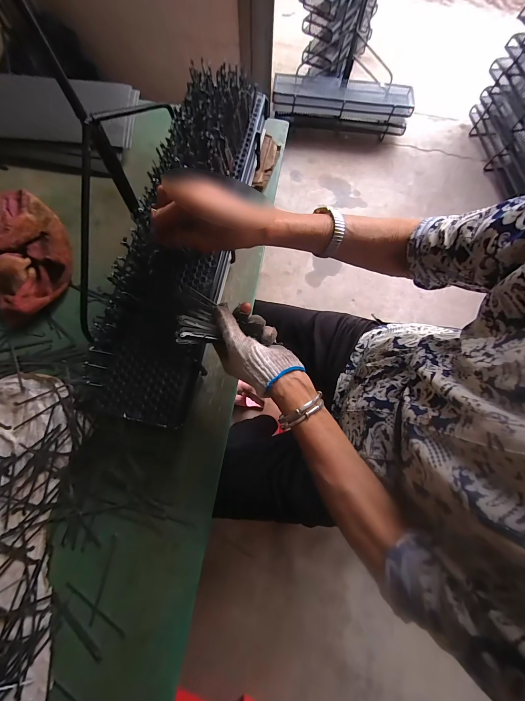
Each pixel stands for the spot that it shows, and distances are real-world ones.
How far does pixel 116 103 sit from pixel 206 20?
1.206 metres

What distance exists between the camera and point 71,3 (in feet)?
3.760

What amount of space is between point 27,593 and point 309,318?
2.036ft

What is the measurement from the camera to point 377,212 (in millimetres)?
1323

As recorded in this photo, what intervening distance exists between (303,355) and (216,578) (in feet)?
2.437

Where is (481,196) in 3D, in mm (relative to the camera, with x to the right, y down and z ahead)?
(1033, -728, 1330)

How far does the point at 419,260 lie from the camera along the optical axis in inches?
13.98

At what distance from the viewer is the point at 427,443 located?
27.3cm

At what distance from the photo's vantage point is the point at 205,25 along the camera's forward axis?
1.305 meters

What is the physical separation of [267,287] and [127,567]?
38.13 inches

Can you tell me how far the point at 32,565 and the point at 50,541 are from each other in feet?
0.109

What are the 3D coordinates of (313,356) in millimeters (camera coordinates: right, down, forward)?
(100, 13, 551)

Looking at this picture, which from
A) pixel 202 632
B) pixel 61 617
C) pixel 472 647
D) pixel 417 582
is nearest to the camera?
pixel 472 647

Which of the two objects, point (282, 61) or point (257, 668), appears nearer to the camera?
point (257, 668)

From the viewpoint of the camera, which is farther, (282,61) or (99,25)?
(282,61)

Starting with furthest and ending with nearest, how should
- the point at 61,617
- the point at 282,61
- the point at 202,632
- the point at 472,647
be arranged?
the point at 282,61
the point at 202,632
the point at 61,617
the point at 472,647

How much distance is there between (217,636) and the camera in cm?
78.3

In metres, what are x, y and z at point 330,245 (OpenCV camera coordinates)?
(0.090, -0.137, 0.369)

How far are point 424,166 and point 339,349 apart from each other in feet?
4.523

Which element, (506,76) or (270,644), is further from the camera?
(506,76)

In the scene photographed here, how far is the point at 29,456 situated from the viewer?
1.411 feet

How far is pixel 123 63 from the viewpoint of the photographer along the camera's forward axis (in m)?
1.405

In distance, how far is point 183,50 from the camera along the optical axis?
54.10 inches
